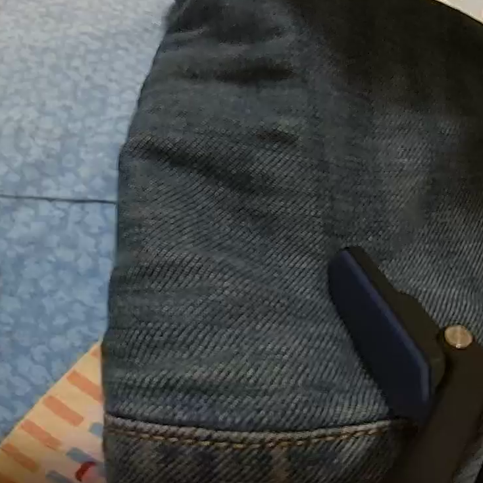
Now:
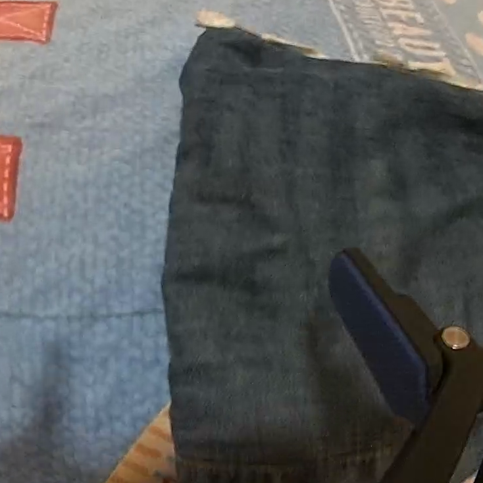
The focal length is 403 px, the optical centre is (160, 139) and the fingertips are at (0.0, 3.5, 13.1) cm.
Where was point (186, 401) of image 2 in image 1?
[135, 318]
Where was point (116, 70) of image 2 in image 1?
out of view
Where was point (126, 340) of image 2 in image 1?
[56, 236]
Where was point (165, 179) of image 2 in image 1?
[139, 62]
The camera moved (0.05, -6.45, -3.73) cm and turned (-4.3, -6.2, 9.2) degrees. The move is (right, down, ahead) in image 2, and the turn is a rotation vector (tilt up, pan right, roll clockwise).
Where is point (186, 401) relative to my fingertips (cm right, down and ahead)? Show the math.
Same point in image 1: (135, 318)
Lens distortion: too large to triangulate
Depth by eye ≈ 13.6 cm
Right of the camera ≈ 1.0 cm
Down from the camera ≈ 10.4 cm
Offset = (right, down, depth) − fingertips = (1.0, 10.4, 13.6) − (0.0, 3.5, 13.1) = (1.0, 6.9, 0.5) cm
Between the fingers? no
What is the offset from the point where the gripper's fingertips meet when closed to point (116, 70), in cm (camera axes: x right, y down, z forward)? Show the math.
Same point in image 1: out of view, so can't triangulate
Depth by eye ≈ 24.1 cm
Right of the camera = (x − centre x) × depth ÷ focal length = (116 − 160) × 24.1 ÷ 403 = -2.6 cm
Down from the camera = (y − centre y) × depth ÷ focal length = (70 − 139) × 24.1 ÷ 403 = -4.1 cm
Offset = (right, down, depth) − fingertips = (-2.6, -4.1, 24.1) − (0.0, 3.5, 13.1) = (-2.6, -7.6, 11.0) cm
Between the fingers? no
